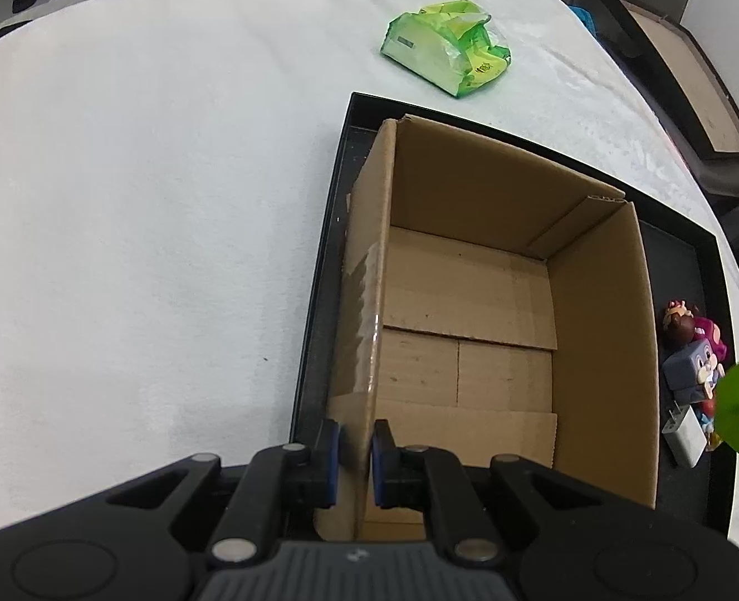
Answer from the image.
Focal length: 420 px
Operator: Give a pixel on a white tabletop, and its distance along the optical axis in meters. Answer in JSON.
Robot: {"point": [110, 210], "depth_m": 0.25}
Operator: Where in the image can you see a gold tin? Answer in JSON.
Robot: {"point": null}
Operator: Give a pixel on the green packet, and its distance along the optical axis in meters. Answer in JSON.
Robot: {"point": [444, 54], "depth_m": 0.32}
